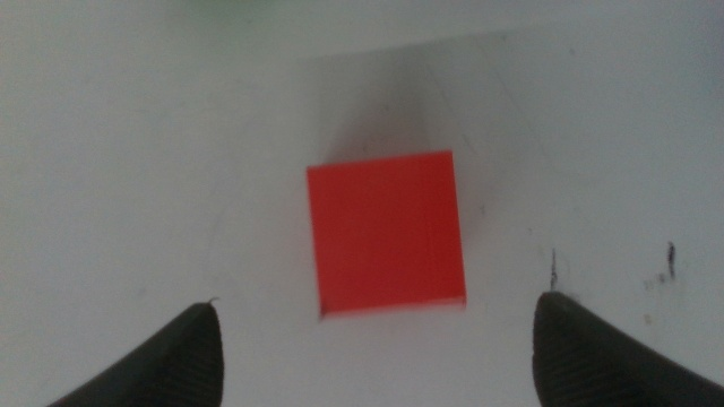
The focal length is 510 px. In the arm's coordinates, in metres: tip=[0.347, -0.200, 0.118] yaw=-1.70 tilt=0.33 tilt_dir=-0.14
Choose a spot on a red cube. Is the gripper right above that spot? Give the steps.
Red cube: at (382, 201)
Going straight down, the gripper lands at: (377, 278)
Offset right in the image ≈ 0.004 m
Offset up in the image ≈ 0.027 m
Image right, in the arm's axes = (cos(yaw), sin(yaw)) = (cos(-1.70), sin(-1.70)) = (-0.129, -0.992)
Image up, in the arm's axes = (-sin(yaw), cos(yaw)) = (0.992, -0.129)
Move = offset right * image right + offset up * image up = 0.004 * (-0.129, -0.992) + 0.027 * (0.992, -0.129) = (0.026, -0.007) m
Target = tip + move = (0.347, -0.200) + (0.026, -0.007) = (0.373, -0.207) m
Length of the move = sqrt(0.026^2 + (-0.007)^2) = 0.027 m
Lined up (within 0.02 m)? 0.027 >= 0.02, so no
